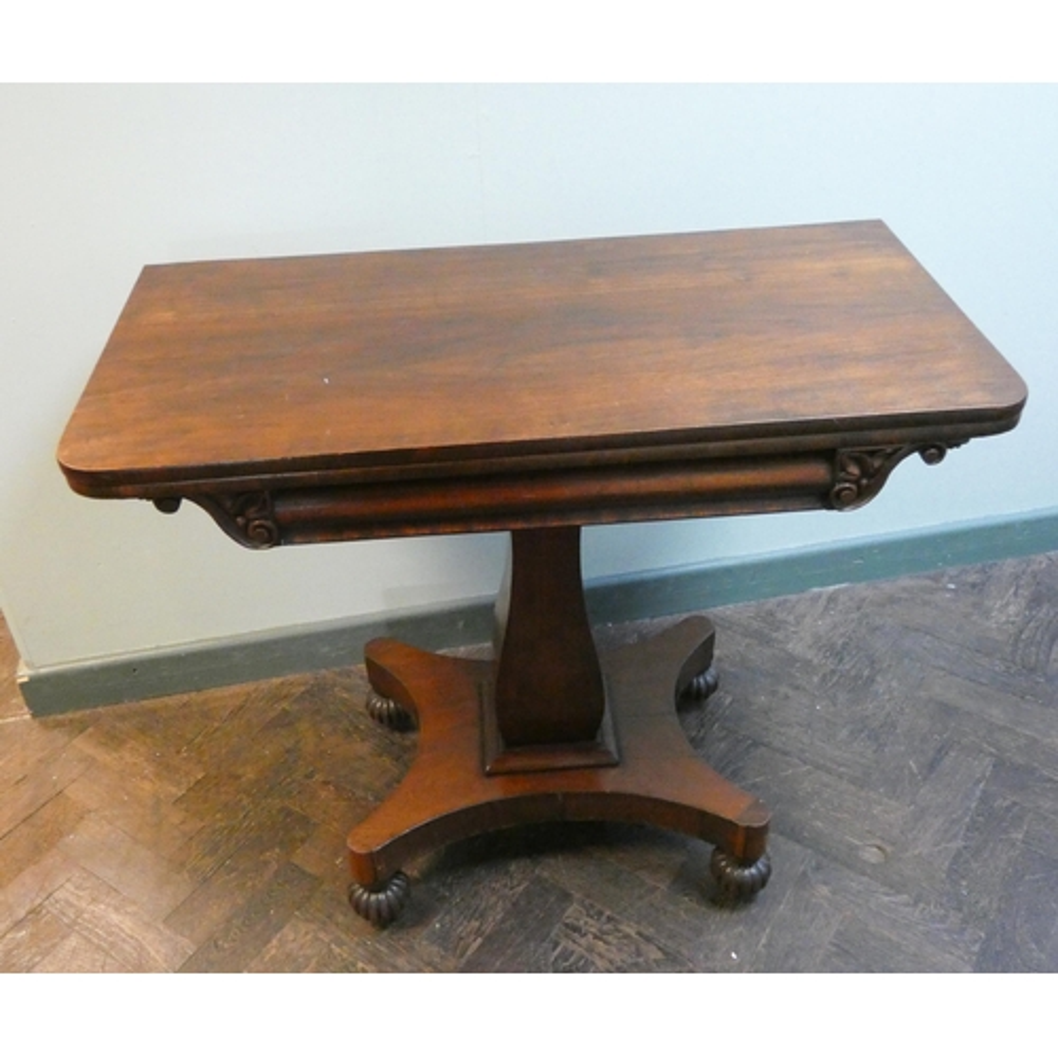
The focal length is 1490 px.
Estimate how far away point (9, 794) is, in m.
1.95
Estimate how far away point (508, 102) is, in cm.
176.4
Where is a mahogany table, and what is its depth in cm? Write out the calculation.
Location: (542, 468)
Edge pixels: (85, 494), (1016, 417)
Apparent size = √((1016 - 85)² + (494 - 417)²) = 934 px
Physical size ≈ 92.7 cm
Distance = focal length · physical size / apparent size = 1490 · 92.7 / 934 = 147.9 cm
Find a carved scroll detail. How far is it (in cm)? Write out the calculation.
Location: (872, 470)
Edge pixels: (830, 491), (946, 445)
Apparent size = √((946 - 830)² + (491 - 445)²) = 125 px
Physical size ≈ 12.0 cm
Distance = focal length · physical size / apparent size = 1490 · 12.0 / 125 = 143.0 cm
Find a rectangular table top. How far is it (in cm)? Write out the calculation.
Location: (525, 356)
Edge pixels: (85, 390), (974, 331)
Apparent size = √((974 - 85)² + (390 - 331)²) = 891 px
Physical size ≈ 87.5 cm
Distance = focal length · physical size / apparent size = 1490 · 87.5 / 891 = 146.3 cm
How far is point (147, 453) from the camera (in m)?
1.35
